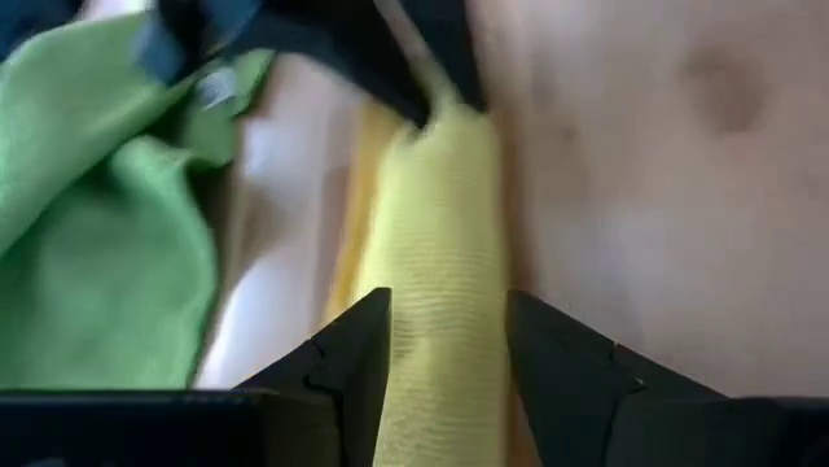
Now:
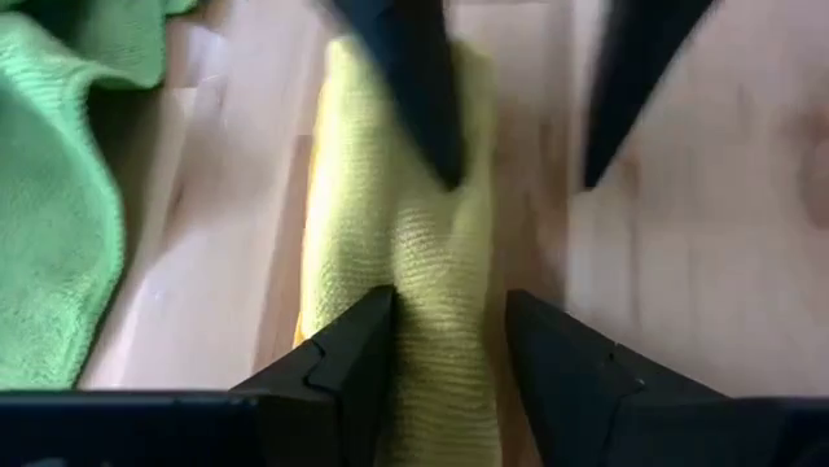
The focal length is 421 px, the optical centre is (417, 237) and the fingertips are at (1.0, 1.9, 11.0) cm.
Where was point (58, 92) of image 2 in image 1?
[167, 176]
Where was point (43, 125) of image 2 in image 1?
[159, 199]
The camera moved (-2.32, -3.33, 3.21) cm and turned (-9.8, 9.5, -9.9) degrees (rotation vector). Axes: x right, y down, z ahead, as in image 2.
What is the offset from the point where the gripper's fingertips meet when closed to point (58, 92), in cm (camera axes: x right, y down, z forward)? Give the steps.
In image 1: (167, 176)
Lens distortion: small
Corrected for the turn = (167, 176) rotated by (9.8, -9.5, 9.9) degrees = (68, 29)
Shift in y = 29 − 92 = -63 px
Pixels from centre = 29 − 237 = -208 px
Depth = (focal length × move down − pixels from centre × move ahead) ÷ shift = (421 × (-3.33) − (-208) × 3.21) ÷ (-63) = (-1401.93 − (-667.68)) ÷ (-63) = -734.25 ÷ (-63) = 11.7 cm
Right of the camera = (x − centre x) × depth ÷ focal length = (58 − 417) × 11.7 ÷ 421 = -10.0 cm
Down from the camera = (y − centre y) × depth ÷ focal length = (92 − 237) × 11.7 ÷ 421 = -4.0 cm
From the fingertips = (right, down, depth) − fingertips = (-10.0, -4.0, 11.7) − (1.0, 1.9, 11.0) = (-11.0, -5.9, 0.7) cm
Between the fingers? no
